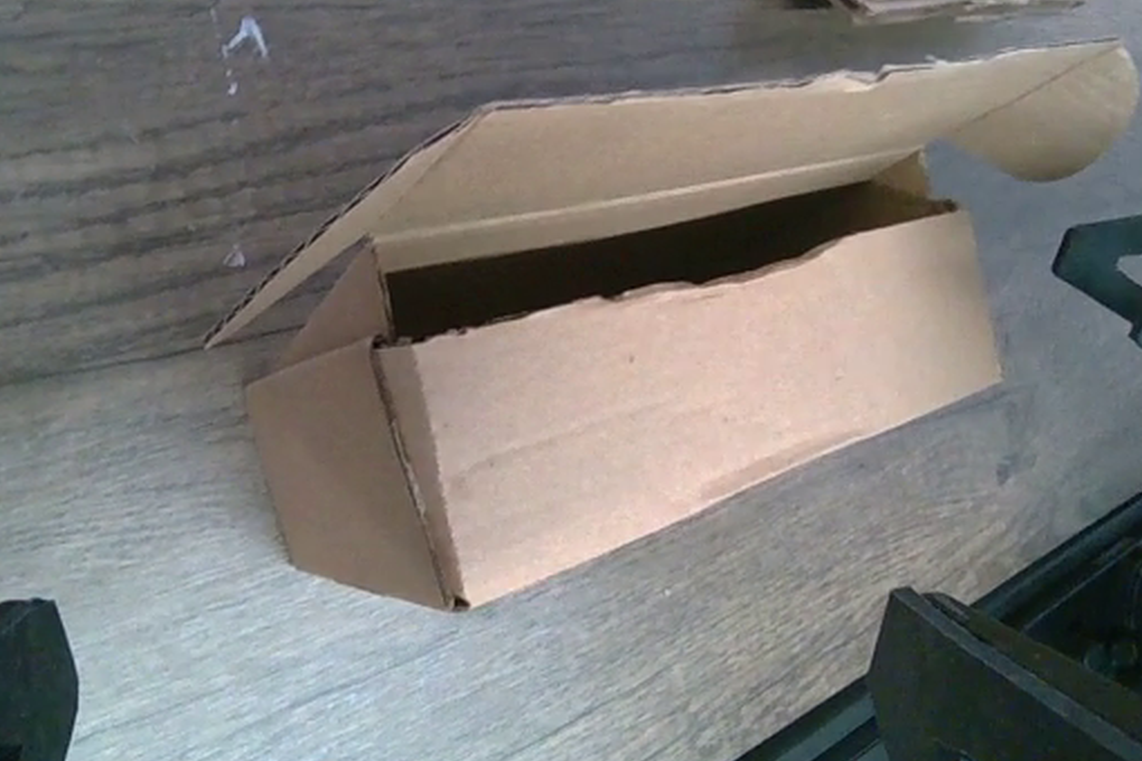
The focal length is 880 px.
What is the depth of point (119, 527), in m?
0.21
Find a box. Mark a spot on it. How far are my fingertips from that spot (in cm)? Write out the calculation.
Where the fingertips would meet: at (473, 647), depth ≈ 9.5 cm
Box: at (610, 309), depth ≈ 17.5 cm
Forward = object depth − fingertip depth = 17.5 − 9.5 = 8.0 cm
Right of the fingertips ≈ 2.8 cm
Down from the fingertips ≈ -3.8 cm
Distance = √(forward² + right² + down²) = √(8.0² + 2.8² + (-3.8)²) = 9.3 cm
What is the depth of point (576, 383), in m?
0.17
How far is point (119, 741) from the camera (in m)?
0.21
